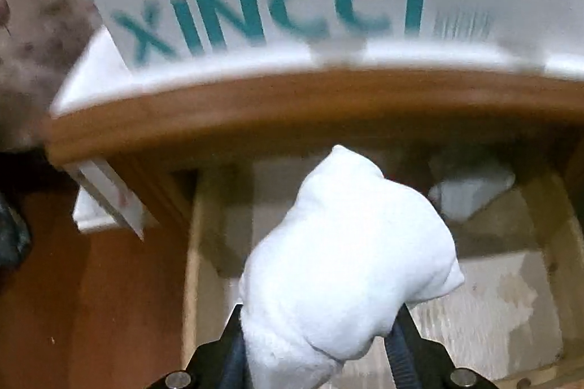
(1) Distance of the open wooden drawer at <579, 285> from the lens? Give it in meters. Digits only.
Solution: 0.259
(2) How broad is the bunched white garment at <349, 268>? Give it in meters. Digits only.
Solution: 0.051
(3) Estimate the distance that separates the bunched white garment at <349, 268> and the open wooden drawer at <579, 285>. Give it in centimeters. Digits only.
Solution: 28.5
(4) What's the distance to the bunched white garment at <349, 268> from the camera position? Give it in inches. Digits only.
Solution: 4.1
